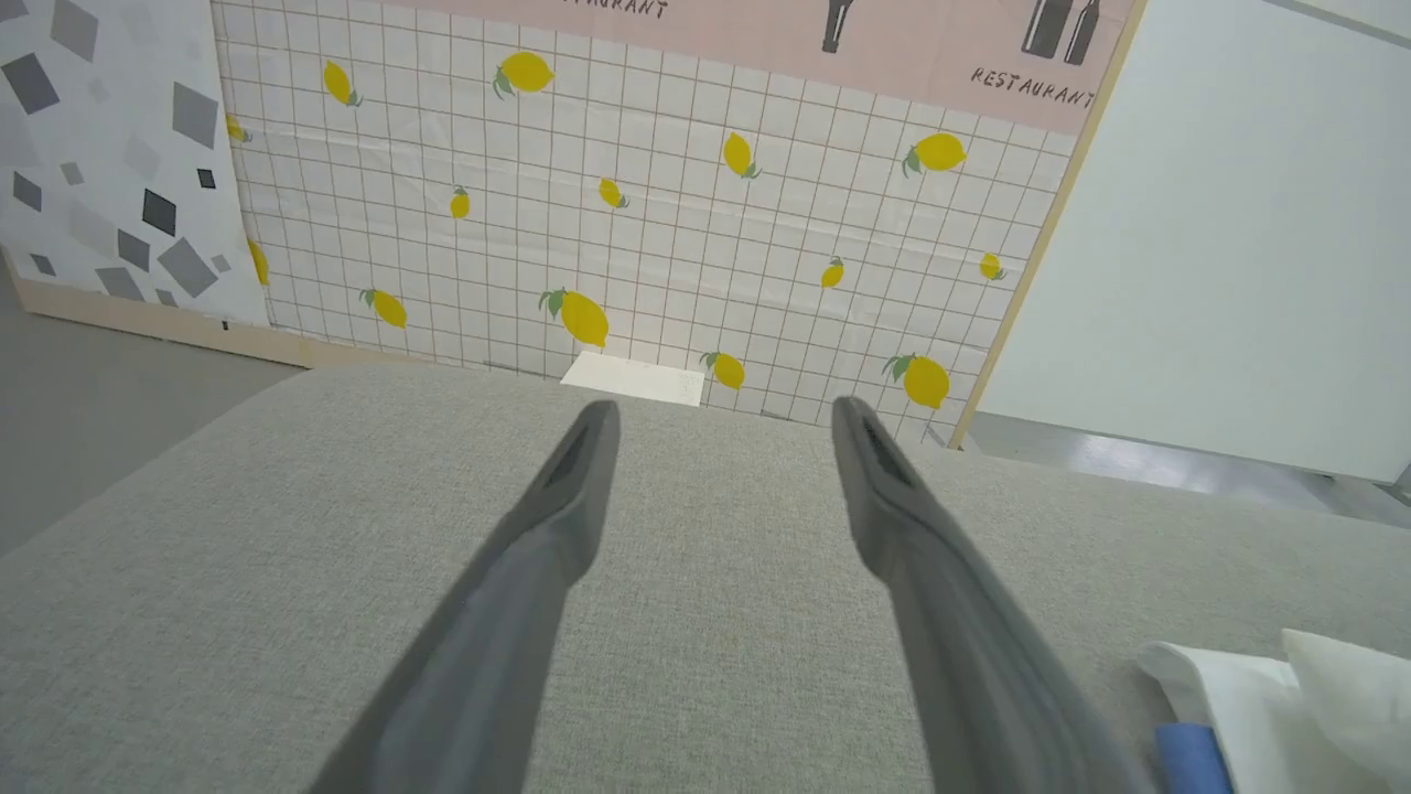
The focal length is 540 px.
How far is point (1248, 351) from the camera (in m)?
1.015
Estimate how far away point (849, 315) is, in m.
0.861
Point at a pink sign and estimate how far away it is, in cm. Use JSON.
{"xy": [1001, 58], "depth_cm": 69.1}
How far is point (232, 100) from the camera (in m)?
0.777
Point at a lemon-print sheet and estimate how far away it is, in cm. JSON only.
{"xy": [566, 194], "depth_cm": 81.1}
